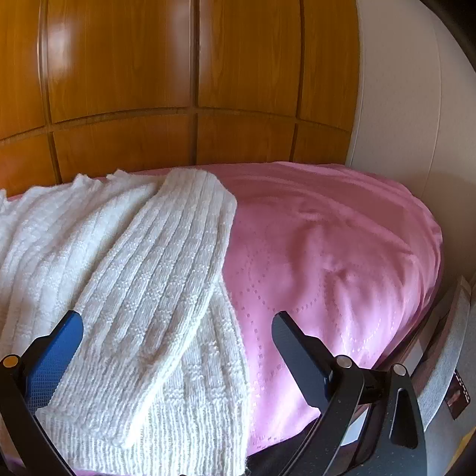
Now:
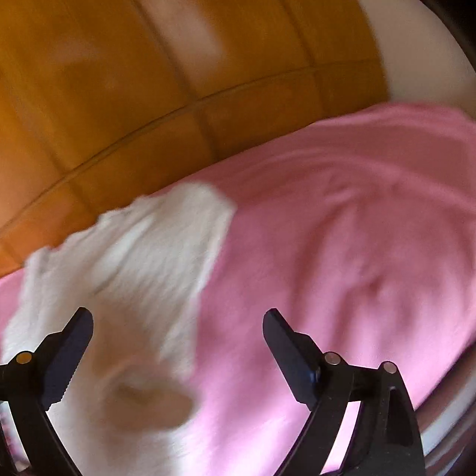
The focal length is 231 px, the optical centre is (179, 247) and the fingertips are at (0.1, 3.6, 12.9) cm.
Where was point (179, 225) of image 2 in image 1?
[194, 198]
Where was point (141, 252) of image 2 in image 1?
[149, 212]
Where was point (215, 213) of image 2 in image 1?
[227, 197]
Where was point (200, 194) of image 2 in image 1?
[212, 179]
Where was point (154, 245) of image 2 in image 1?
[165, 209]
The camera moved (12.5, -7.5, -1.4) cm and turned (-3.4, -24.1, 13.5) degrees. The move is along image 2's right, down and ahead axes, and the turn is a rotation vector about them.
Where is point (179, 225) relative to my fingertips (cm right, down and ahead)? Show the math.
In image 1: (194, 198)
Lens distortion: small
Corrected for the turn = (194, 198) rotated by (3.4, 24.1, -13.5) degrees = (285, 162)
Shift in x = 285 − 179 = 106 px
Pixels from centre = 285 − 179 = 106 px
Depth = (focal length × move right − pixels from centre × move ahead) ÷ shift = (231 × 12.5 − 106 × (-1.4)) ÷ 106 = (2887.5 − (-148.4)) ÷ 106 = 3035.9 ÷ 106 = 28.6 cm
Right of the camera = (x − centre x) × depth ÷ focal length = (179 − 179) × 28.6 ÷ 231 = 0.0 cm
Down from the camera = (y − centre y) × depth ÷ focal length = (225 − 247) × 28.6 ÷ 231 = -2.7 cm
Offset = (right, down, depth) − fingertips = (0.0, -2.7, 28.6) − (0.1, 3.6, 12.9) = (-0.1, -6.3, 15.7) cm
Between the fingers? no
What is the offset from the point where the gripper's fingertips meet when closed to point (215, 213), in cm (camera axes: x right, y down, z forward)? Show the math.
In image 1: (227, 197)
Lens distortion: small
Corrected for the turn = (227, 197) rotated by (3.4, 24.1, -13.5) degrees = (327, 146)
Shift in x = 327 − 215 = 112 px
Pixels from centre = 327 − 179 = 148 px
Depth = (focal length × move right − pixels from centre × move ahead) ÷ shift = (231 × 12.5 − 148 × (-1.4)) ÷ 112 = (2887.5 − (-207.2)) ÷ 112 = 3094.7 ÷ 112 = 27.6 cm
Right of the camera = (x − centre x) × depth ÷ focal length = (215 − 179) × 27.6 ÷ 231 = 4.3 cm
Down from the camera = (y − centre y) × depth ÷ focal length = (213 − 247) × 27.6 ÷ 231 = -4.1 cm
Offset = (right, down, depth) − fingertips = (4.3, -4.1, 27.6) − (0.1, 3.6, 12.9) = (4.2, -7.7, 14.7) cm
Between the fingers? no
